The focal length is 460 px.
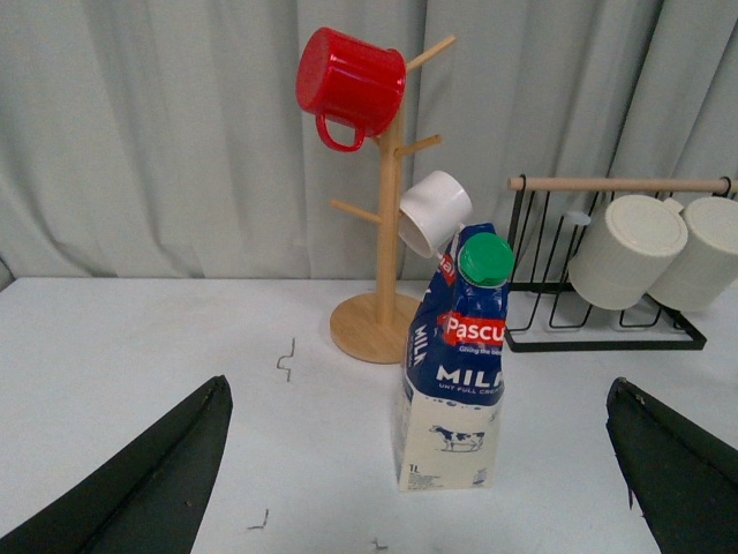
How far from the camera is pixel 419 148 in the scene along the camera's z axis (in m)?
0.395

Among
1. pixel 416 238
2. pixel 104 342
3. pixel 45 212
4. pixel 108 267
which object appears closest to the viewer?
pixel 416 238

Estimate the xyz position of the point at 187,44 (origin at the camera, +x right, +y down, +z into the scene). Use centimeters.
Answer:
(-17.7, -23.3, 44.4)

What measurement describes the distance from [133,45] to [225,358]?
1.078 feet

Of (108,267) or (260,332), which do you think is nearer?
(260,332)

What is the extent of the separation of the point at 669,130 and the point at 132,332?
2.130ft

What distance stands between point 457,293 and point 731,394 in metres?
0.378

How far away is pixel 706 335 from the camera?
54.6 cm

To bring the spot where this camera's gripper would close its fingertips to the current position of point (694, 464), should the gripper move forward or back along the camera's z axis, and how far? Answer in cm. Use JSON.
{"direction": "back", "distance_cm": 2.6}

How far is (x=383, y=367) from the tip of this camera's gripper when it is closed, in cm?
38.8

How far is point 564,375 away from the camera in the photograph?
478mm

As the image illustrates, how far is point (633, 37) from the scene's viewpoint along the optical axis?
0.467 m

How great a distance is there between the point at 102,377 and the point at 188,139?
266 millimetres

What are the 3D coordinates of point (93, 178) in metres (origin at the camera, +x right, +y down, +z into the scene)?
(-0.316, -0.121, 0.525)

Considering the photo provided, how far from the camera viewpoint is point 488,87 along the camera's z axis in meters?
0.474

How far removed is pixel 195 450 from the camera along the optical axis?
8.3 centimetres

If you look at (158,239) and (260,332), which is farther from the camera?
(158,239)

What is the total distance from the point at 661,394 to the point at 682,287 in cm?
10.9

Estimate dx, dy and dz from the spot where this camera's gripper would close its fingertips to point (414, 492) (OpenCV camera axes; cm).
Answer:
(2.7, 14.0, 25.3)

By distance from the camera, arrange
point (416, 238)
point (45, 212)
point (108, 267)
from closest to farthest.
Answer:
point (416, 238)
point (45, 212)
point (108, 267)

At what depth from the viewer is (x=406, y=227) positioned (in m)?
0.476

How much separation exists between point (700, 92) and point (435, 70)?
0.282 meters

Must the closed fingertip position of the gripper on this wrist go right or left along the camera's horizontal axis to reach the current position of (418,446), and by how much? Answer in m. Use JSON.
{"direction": "right", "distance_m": 0.026}

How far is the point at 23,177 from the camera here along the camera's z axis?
1.743 ft

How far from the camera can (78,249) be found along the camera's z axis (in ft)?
1.978

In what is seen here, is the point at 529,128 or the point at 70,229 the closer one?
the point at 529,128

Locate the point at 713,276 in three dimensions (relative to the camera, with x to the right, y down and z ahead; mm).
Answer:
(333, -7, 440)
